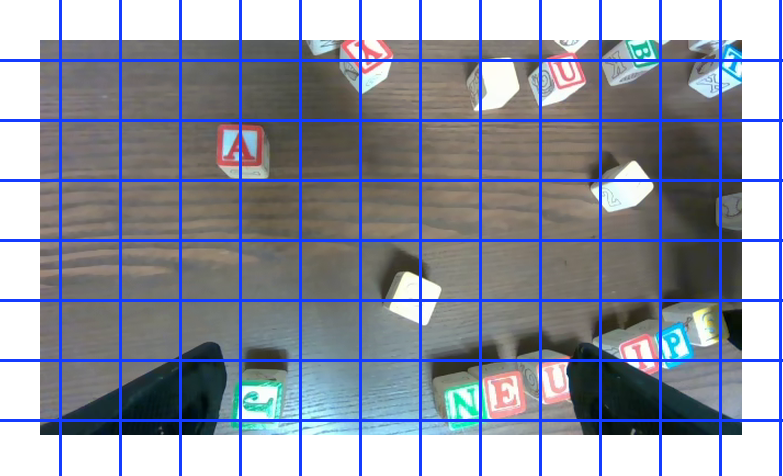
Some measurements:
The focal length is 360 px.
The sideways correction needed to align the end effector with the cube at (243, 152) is 10.2 centimetres to the left.
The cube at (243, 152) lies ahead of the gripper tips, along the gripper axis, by 17.1 centimetres.
